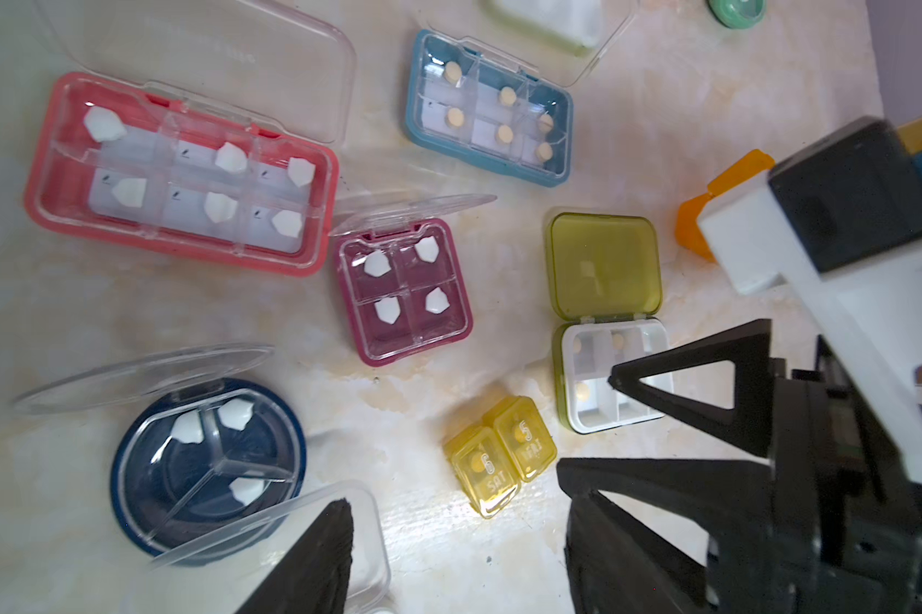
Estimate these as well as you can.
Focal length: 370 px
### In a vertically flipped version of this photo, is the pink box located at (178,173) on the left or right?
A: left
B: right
A

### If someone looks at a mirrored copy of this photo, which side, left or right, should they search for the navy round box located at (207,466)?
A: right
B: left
A

